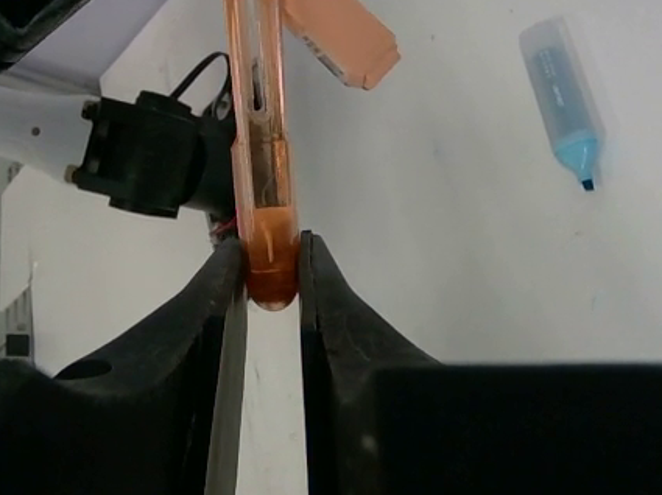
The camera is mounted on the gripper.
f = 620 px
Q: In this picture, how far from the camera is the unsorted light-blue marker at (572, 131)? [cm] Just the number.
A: 32.4
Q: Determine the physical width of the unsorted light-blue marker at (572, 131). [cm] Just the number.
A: 2.4
